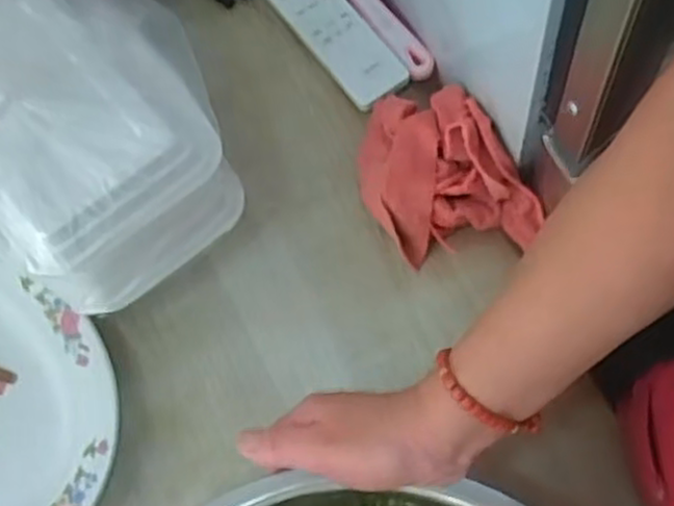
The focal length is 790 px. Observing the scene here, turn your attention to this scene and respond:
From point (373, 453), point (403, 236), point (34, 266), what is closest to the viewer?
point (373, 453)

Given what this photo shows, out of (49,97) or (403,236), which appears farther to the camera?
(403,236)

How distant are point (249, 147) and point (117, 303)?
165 millimetres

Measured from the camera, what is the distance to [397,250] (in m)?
0.595

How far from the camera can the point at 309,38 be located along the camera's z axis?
67.6 cm

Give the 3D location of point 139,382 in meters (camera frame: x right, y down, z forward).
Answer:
(-0.136, 0.092, 0.577)

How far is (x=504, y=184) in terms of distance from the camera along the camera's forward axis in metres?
0.566

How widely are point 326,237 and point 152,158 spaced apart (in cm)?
15.7

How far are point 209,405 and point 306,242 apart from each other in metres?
0.138

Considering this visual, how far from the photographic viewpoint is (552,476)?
0.538 m

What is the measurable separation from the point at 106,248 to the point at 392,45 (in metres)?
0.300

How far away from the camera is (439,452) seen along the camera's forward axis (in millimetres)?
397

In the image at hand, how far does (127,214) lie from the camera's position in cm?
49.1

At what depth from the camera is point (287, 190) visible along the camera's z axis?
62.2 cm

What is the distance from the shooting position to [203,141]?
51.4 centimetres

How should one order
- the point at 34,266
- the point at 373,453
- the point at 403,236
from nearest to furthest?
the point at 373,453 < the point at 34,266 < the point at 403,236

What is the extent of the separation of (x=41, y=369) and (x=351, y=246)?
230 millimetres

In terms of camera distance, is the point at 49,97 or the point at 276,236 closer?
the point at 49,97

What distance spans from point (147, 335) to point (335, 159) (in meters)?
0.192

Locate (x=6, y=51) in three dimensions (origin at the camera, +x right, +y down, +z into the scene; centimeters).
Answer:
(-19.2, -11.8, 50.8)

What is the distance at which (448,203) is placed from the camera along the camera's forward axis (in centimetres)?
58.0

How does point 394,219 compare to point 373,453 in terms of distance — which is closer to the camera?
point 373,453

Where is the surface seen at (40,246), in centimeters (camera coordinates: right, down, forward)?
(-16.8, -0.3, 48.4)
